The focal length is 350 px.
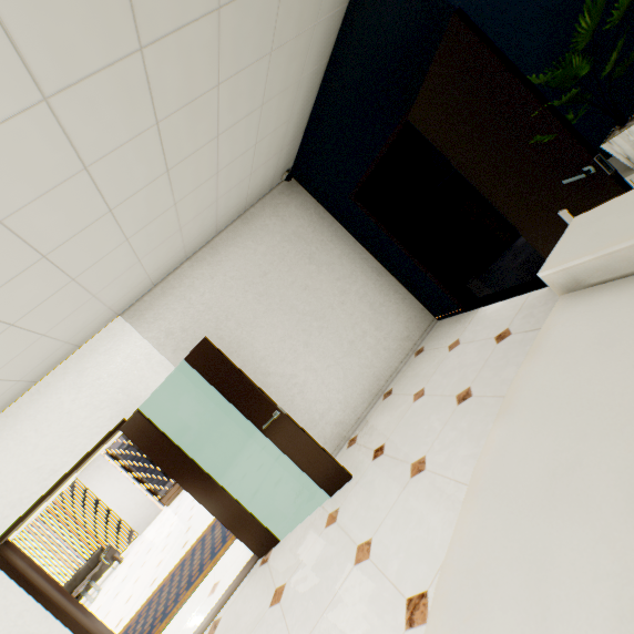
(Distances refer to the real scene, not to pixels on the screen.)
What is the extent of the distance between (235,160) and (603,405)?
341 centimetres

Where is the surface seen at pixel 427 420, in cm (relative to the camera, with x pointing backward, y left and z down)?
(-335, -104, 97)

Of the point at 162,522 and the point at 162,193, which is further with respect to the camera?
the point at 162,522

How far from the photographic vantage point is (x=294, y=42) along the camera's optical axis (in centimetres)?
258

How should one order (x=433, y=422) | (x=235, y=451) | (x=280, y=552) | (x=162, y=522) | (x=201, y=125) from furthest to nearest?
1. (x=162, y=522)
2. (x=235, y=451)
3. (x=280, y=552)
4. (x=433, y=422)
5. (x=201, y=125)

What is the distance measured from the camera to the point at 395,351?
4.91 metres

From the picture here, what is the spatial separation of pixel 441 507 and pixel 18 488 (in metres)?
3.93

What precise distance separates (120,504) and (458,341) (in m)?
13.6

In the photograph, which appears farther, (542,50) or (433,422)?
(433,422)

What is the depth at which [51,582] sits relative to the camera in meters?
3.59

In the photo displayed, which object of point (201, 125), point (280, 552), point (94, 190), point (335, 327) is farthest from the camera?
point (335, 327)

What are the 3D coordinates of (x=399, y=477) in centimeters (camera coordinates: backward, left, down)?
(-303, -70, 135)

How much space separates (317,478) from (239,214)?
3310 mm

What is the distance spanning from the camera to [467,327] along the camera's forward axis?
4.20m

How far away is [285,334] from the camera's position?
4.54 m

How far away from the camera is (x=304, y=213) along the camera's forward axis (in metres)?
4.94

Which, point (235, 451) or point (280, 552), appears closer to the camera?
point (280, 552)

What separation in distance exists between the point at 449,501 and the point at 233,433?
2.56m

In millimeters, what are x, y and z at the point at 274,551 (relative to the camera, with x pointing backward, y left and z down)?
(-3818, 448, 2461)

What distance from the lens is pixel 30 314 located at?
8.71ft

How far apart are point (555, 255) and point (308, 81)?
3136 millimetres

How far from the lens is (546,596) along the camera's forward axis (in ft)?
1.56

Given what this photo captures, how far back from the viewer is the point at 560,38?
2079 mm
